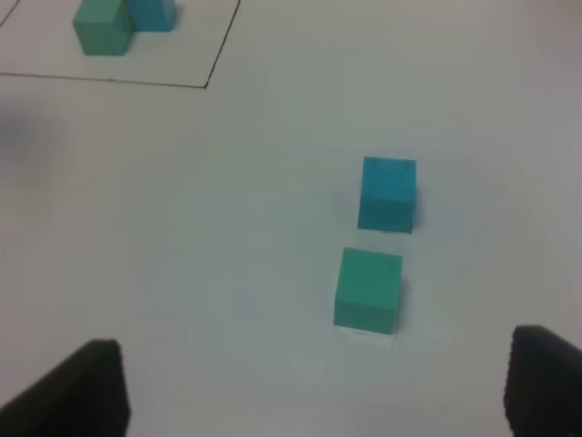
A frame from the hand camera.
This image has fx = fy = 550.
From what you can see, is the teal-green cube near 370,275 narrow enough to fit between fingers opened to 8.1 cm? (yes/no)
Yes.
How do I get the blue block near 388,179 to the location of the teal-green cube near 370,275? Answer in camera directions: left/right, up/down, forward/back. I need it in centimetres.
left by 2.0, then down by 6.6, then back by 4.7
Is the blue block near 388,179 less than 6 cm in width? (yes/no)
Yes.
